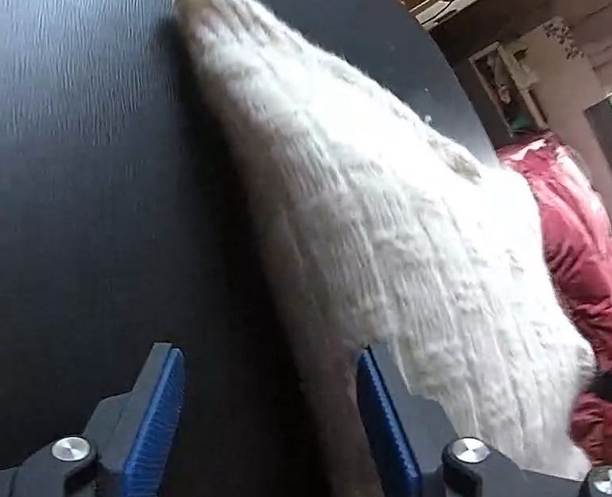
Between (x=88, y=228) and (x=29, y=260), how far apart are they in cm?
2.2

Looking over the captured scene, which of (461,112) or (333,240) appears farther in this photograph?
(461,112)

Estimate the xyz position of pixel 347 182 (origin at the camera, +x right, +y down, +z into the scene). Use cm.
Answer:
(1.3, -2.1, 15.7)

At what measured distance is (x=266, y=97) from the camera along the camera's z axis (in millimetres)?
169

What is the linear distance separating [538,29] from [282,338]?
2902 millimetres

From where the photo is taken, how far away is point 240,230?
0.607 ft

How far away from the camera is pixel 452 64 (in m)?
2.547

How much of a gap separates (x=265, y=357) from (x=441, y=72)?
1.609 feet

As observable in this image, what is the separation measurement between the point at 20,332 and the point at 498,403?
5.58 inches

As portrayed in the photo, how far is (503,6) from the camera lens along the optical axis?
2.435 metres

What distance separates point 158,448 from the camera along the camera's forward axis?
9.0cm

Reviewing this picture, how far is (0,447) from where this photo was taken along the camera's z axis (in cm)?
9.2

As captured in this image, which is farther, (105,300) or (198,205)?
(198,205)

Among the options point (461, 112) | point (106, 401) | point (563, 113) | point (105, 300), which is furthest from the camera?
point (563, 113)

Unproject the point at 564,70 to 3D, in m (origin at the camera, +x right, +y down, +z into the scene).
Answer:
(1.504, -0.990, 2.394)

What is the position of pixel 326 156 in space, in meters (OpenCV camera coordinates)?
(0.007, -0.030, 0.159)

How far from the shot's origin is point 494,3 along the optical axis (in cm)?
243.3

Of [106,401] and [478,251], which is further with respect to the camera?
[478,251]

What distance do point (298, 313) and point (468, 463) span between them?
3.45 inches

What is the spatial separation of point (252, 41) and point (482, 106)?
8.553 ft

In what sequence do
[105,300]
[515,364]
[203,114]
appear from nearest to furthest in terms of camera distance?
1. [105,300]
2. [515,364]
3. [203,114]

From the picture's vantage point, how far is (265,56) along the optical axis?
7.26 inches

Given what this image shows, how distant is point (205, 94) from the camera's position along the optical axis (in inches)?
7.30
